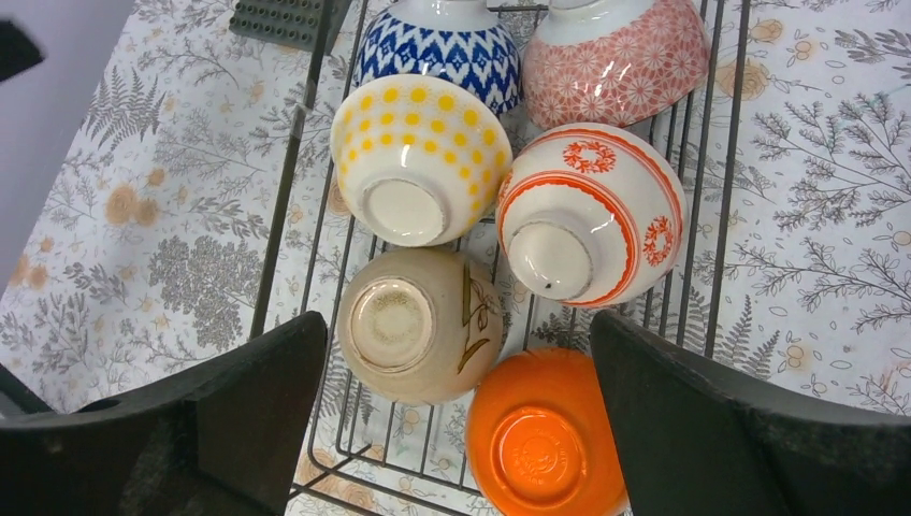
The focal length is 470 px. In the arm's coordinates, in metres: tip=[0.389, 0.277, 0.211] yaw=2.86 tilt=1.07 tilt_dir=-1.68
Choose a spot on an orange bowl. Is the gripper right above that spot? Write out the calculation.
Orange bowl: pixel (539, 438)
Going straight down, the gripper lands at: (549, 333)
Error right in the image ≈ 0.004 m
Error up in the image ≈ -0.059 m
Image right, in the arm's axes = (cos(yaw), sin(yaw)) = (cos(2.86), sin(2.86)) = (-0.961, 0.278)
Image up, in the arm's axes = (-sin(yaw), cos(yaw)) = (-0.278, -0.961)
Move = error right · image right + error up · image up = 0.004 · (-0.961, 0.278) + (-0.059) · (-0.278, -0.961) = (0.013, 0.058) m
New position = tip + move = (0.389, 0.277) + (0.013, 0.058) = (0.402, 0.335) m
Distance to move = √(0.013² + 0.058²) = 0.059 m
Lined up (within 0.02 m)? 0.059 ≥ 0.02, so no
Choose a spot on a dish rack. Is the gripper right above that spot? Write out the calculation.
Dish rack: pixel (352, 454)
Going straight down, the gripper lands at: (549, 333)
Error right in the image ≈ -0.160 m
Error up in the image ≈ -0.094 m
Image right, in the arm's axes = (cos(yaw), sin(yaw)) = (cos(2.86), sin(2.86)) = (-0.961, 0.278)
Image up, in the arm's axes = (-sin(yaw), cos(yaw)) = (-0.278, -0.961)
Move = error right · image right + error up · image up = -0.160 · (-0.961, 0.278) + (-0.094) · (-0.278, -0.961) = (0.180, 0.046) m
New position = tip + move = (0.389, 0.277) + (0.180, 0.046) = (0.569, 0.323) m
Distance to move = √(0.180² + 0.046²) = 0.186 m
Lined up (within 0.02 m)? 0.186 ≥ 0.02, so no
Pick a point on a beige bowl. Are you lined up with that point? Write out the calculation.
Beige bowl: pixel (419, 311)
Going straight down, the gripper lands at: (549, 333)
Error right in the image ≈ -0.065 m
Error up in the image ≈ 0.012 m
Image right, in the arm's axes = (cos(yaw), sin(yaw)) = (cos(2.86), sin(2.86)) = (-0.961, 0.278)
Image up, in the arm's axes = (-sin(yaw), cos(yaw)) = (-0.278, -0.961)
Move = error right · image right + error up · image up = -0.065 · (-0.961, 0.278) + 0.012 · (-0.278, -0.961) = (0.059, -0.030) m
New position = tip + move = (0.389, 0.277) + (0.059, -0.030) = (0.448, 0.247) m
Distance to move = √(0.059² + (-0.030)²) = 0.066 m
Lined up (within 0.02 m)? 0.066 ≥ 0.02, so no
